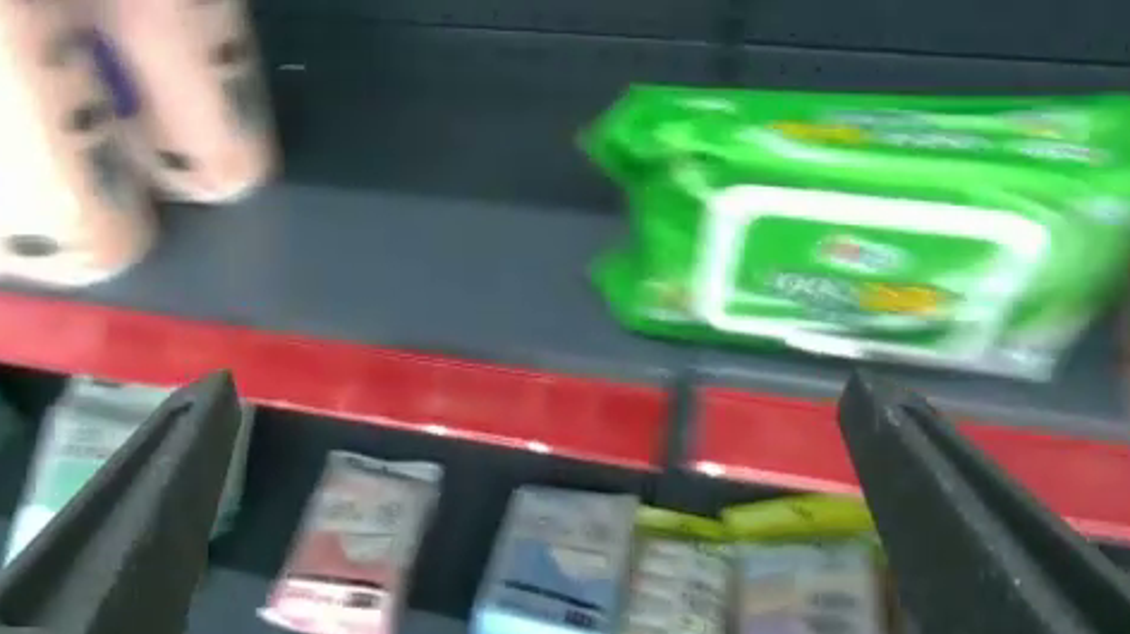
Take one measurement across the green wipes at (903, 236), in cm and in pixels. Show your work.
Physical span ≈ 11.1 cm
Edge pixels: (902, 362), (906, 97)
Apparent span = √((906 − 902)² + (362 − 97)²) = 265 px
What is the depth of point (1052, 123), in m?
0.30
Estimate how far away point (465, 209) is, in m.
0.48
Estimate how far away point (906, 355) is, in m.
0.34
